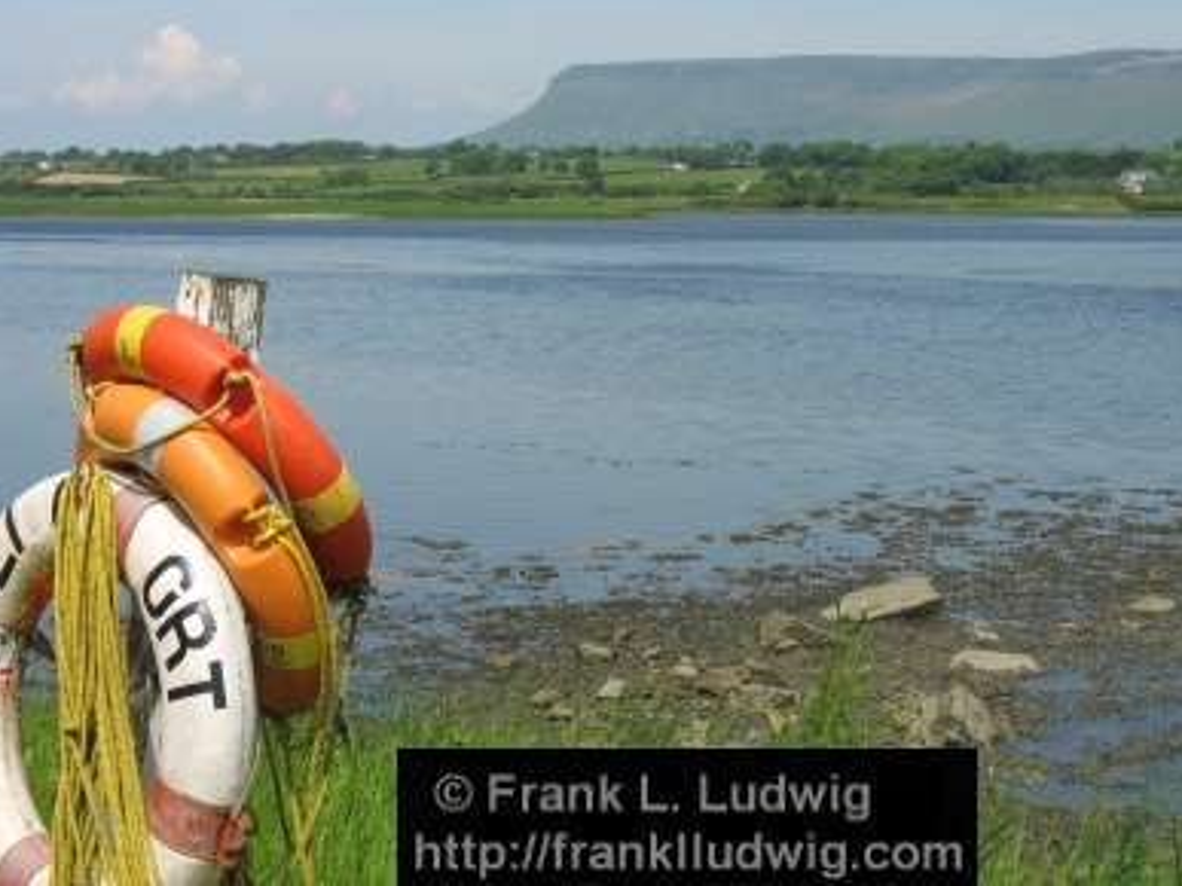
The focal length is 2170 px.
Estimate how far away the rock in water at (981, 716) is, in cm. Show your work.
Edge pixels: (948, 691), (999, 743)
Physical span ≈ 36.4 cm
Span in pixels = √((999 − 948)² + (743 − 691)²) = 73 px
Depth = focal length × physical span ÷ span in pixels = 2170 × 36.4 ÷ 73 = 1082.0 cm
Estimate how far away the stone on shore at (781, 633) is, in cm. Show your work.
Edge pixels: (757, 631), (809, 631)
Physical span ≈ 30.4 cm
Span in pixels = 809 − 757 = 52 px
Depth = focal length × physical span ÷ span in pixels = 2170 × 30.4 ÷ 52 = 1268.6 cm
